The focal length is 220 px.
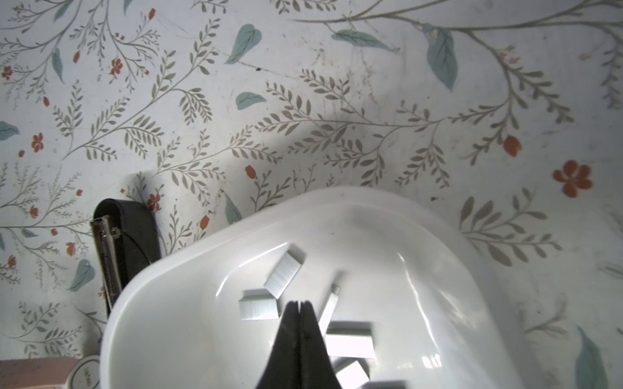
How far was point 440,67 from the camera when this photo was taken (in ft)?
0.420

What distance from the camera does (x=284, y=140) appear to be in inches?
5.86

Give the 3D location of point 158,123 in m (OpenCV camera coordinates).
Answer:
(-0.112, -0.048, 0.173)

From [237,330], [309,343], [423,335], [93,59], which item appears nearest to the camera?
[309,343]

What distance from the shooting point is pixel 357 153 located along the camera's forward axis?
0.452ft

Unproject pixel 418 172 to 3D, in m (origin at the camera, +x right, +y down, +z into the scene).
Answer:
(0.070, -0.009, 0.129)

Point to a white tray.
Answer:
(151, 303)

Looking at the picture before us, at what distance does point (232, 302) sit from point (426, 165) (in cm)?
14.9

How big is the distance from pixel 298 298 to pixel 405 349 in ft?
0.218

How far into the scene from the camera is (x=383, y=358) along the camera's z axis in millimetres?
128

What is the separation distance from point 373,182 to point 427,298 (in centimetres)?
6.8

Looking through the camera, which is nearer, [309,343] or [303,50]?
[309,343]

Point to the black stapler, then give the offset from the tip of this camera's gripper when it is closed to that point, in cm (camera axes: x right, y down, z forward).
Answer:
(135, 232), offset (-11.5, -2.2, 6.0)

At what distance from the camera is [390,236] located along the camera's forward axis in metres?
0.128

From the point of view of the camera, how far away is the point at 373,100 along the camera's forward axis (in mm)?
136

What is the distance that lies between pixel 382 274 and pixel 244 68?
6.25 inches

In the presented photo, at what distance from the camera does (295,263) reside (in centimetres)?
13.9

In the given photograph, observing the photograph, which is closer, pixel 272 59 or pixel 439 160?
pixel 439 160

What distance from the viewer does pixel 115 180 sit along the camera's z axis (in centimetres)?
18.2
